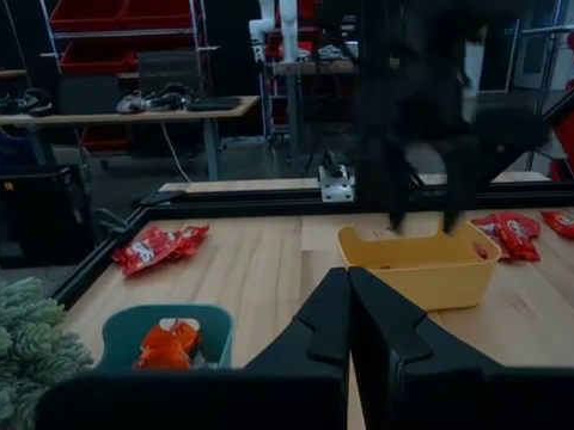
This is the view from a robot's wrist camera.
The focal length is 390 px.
(1) Need depth of the spot at [284, 42] from the camera.
(A) 2.35 m (B) 1.62 m
Solution: A
(2) Given 2 m, is the spot at [107, 192] nearer the camera than that?
(A) Yes (B) No
Solution: B
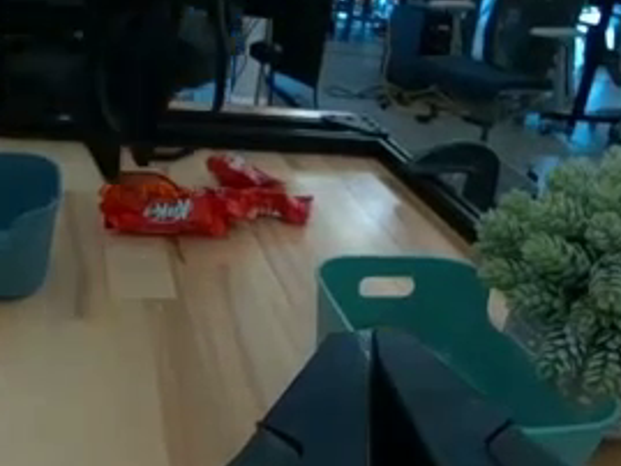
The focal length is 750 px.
(3) Need depth of the spot at [15, 277] from the camera.
(A) 0.23 m (B) 0.76 m (C) 0.42 m (D) 1.38 m
Solution: C
(4) Given 6 m, is the spot at [370, 44] nearer the camera than that?
(A) Yes (B) No
Solution: A
